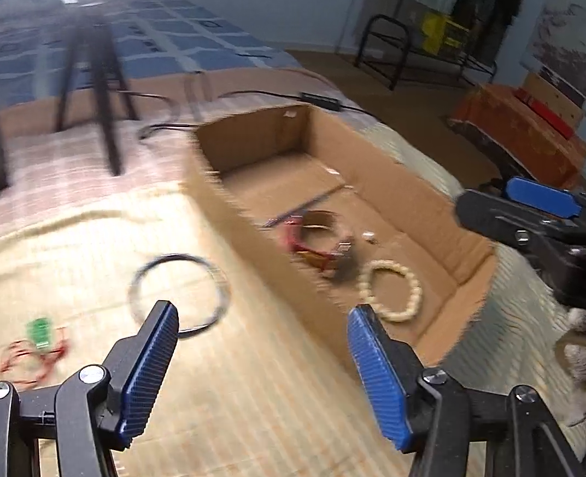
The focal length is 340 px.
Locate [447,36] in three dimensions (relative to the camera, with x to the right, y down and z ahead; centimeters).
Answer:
(105.2, -128.8, 175.1)

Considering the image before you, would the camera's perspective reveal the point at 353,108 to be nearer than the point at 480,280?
No

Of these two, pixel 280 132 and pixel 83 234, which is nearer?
pixel 83 234

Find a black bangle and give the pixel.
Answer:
(180, 296)

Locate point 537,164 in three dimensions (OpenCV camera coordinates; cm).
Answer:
(117.1, -32.9, 126.2)

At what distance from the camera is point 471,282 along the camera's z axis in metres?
0.280

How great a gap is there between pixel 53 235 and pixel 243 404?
0.661 ft

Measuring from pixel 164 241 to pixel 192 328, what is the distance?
8.2 centimetres

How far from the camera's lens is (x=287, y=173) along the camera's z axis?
353mm

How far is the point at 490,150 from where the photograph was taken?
4.769ft

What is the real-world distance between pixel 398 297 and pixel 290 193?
143 millimetres

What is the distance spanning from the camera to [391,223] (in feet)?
1.131

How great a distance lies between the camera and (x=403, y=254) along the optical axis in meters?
0.314

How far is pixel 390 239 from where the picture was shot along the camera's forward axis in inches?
12.87

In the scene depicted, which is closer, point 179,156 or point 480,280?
point 480,280

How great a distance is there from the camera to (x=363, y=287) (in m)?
0.271

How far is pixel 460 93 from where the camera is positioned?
2.241 metres

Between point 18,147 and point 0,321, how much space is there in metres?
0.234
